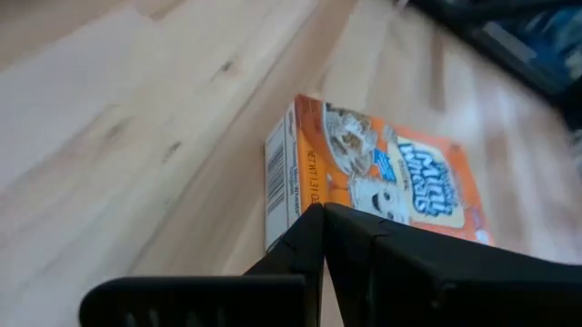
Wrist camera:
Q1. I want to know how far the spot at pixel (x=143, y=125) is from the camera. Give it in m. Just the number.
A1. 0.150

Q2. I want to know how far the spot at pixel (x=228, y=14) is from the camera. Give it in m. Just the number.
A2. 0.227

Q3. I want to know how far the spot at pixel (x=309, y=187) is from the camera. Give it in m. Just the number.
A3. 0.124

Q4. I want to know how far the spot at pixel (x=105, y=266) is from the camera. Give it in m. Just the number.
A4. 0.107

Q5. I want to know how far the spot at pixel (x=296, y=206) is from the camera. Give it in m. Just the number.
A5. 0.123

